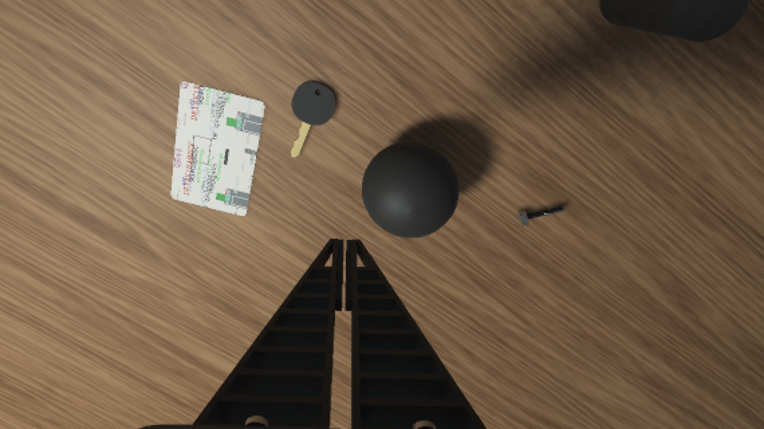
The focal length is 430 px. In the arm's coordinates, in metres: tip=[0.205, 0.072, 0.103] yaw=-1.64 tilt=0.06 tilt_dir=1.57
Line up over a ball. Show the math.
Ball: pixel (410, 189)
Going straight down, the gripper lands at: (358, 145)
Gap right in the picture ≈ 0.030 m
Gap up in the picture ≈ -0.003 m
Picture right, in the arm's axes = (cos(yaw), sin(yaw)) = (cos(-1.64), sin(-1.64)) = (-0.069, -0.998)
Picture up, in the arm's axes = (-sin(yaw), cos(yaw)) = (0.998, -0.069)
Move = gap right · picture right + gap up · picture up = 0.030 · (-0.069, -0.998) + (-0.003) · (0.998, -0.069) = (-0.005, -0.030) m
Target = tip + move = (0.205, 0.072) + (-0.005, -0.030) = (0.200, 0.042) m
Distance to move = √((-0.005)² + (-0.030)²) = 0.030 m
Lined up before the move (within 0.02 m)? 0.030 ≥ 0.02, so no
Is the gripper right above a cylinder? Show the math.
Cylinder: pixel (677, 0)
Going straight down, the gripper lands at: (358, 145)
Gap right in the picture ≈ 0.129 m
Gap up in the picture ≈ 0.093 m
Picture right, in the arm's axes = (cos(yaw), sin(yaw)) = (cos(-1.64), sin(-1.64)) = (-0.069, -0.998)
Picture up, in the arm's axes = (-sin(yaw), cos(yaw)) = (0.998, -0.069)
Move = gap right · picture right + gap up · picture up = 0.129 · (-0.069, -0.998) + 0.093 · (0.998, -0.069) = (0.084, -0.135) m
Target = tip + move = (0.205, 0.072) + (0.084, -0.135) = (0.289, -0.063) m
Distance to move = √(0.084² + (-0.135)²) = 0.159 m
Lined up (within 0.02 m)? 0.159 ≥ 0.02, so no
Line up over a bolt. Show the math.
Bolt: pixel (536, 215)
Going straight down, the gripper lands at: (358, 145)
Gap right in the picture ≈ 0.117 m
Gap up in the picture ≈ -0.041 m
Picture right, in the arm's axes = (cos(yaw), sin(yaw)) = (cos(-1.64), sin(-1.64)) = (-0.069, -0.998)
Picture up, in the arm's axes = (-sin(yaw), cos(yaw)) = (0.998, -0.069)
Move = gap right · picture right + gap up · picture up = 0.117 · (-0.069, -0.998) + (-0.041) · (0.998, -0.069) = (-0.049, -0.114) m
Target = tip + move = (0.205, 0.072) + (-0.049, -0.114) = (0.156, -0.042) m
Distance to move = √((-0.049)² + (-0.114)²) = 0.124 m
Lined up before the move (within 0.02 m)? 0.124 ≥ 0.02, so no
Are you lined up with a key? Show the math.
Key: pixel (311, 109)
Going straight down, the gripper lands at: (358, 145)
Gap right in the picture ≈ -0.030 m
Gap up in the picture ≈ 0.024 m
Picture right, in the arm's axes = (cos(yaw), sin(yaw)) = (cos(-1.64), sin(-1.64)) = (-0.069, -0.998)
Picture up, in the arm's axes = (-sin(yaw), cos(yaw)) = (0.998, -0.069)
Move = gap right · picture right + gap up · picture up = -0.030 · (-0.069, -0.998) + 0.024 · (0.998, -0.069) = (0.026, 0.028) m
Target = tip + move = (0.205, 0.072) + (0.026, 0.028) = (0.231, 0.100) m
Distance to move = √(0.026² + 0.028²) = 0.038 m
Lined up (within 0.02 m)? 0.038 ≥ 0.02, so no
